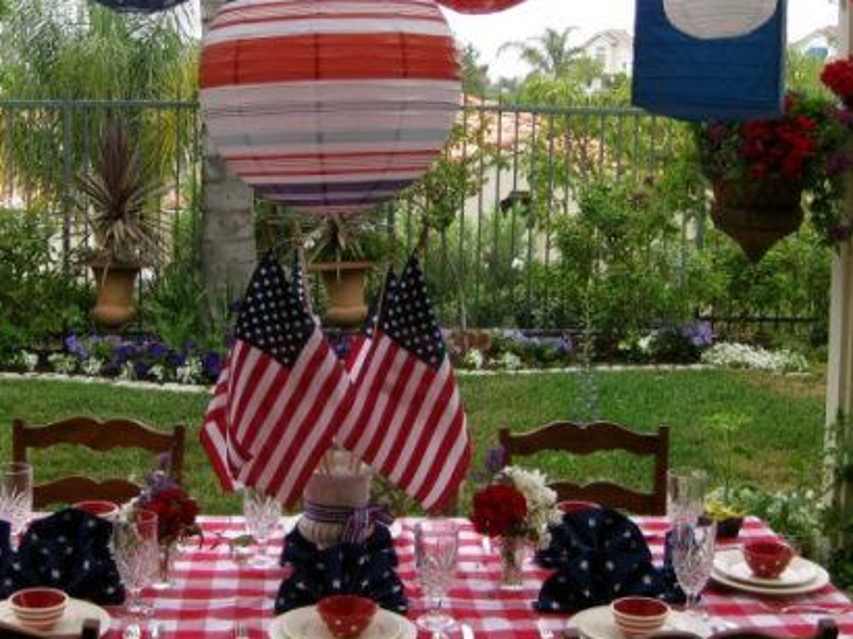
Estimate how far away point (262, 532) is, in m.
3.082
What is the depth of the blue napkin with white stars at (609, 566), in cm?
280.5
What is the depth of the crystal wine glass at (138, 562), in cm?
264.1
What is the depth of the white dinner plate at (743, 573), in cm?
294.7
